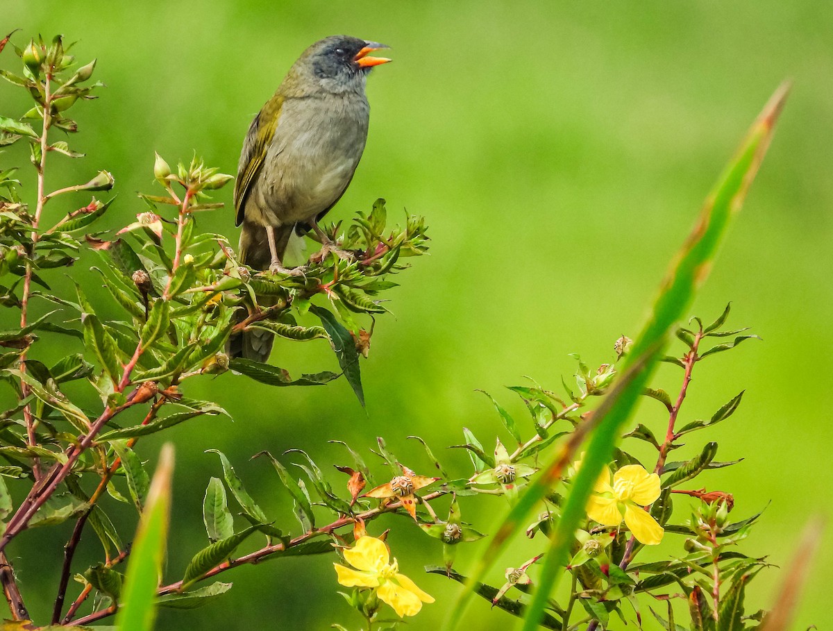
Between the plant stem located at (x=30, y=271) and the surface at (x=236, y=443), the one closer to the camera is the plant stem located at (x=30, y=271).
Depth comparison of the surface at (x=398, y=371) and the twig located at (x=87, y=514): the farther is the surface at (x=398, y=371).
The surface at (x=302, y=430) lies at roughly 926 mm from the camera.
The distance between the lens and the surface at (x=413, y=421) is 930 mm.
